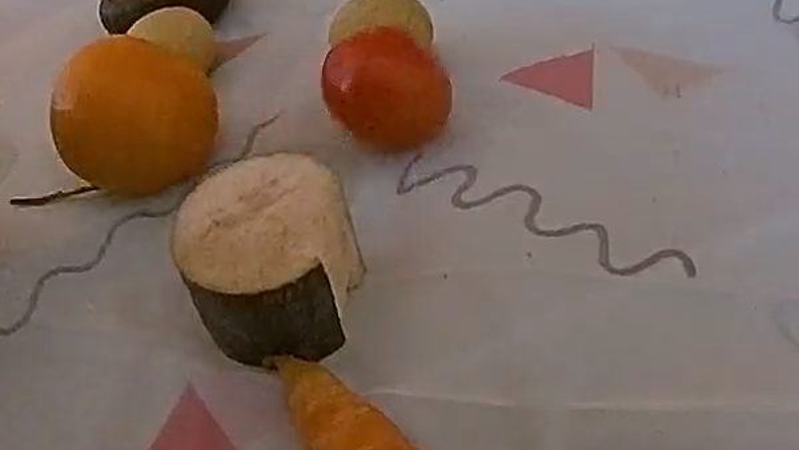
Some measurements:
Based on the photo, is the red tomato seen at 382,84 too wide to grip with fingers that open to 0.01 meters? yes
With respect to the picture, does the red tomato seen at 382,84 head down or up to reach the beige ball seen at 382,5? up
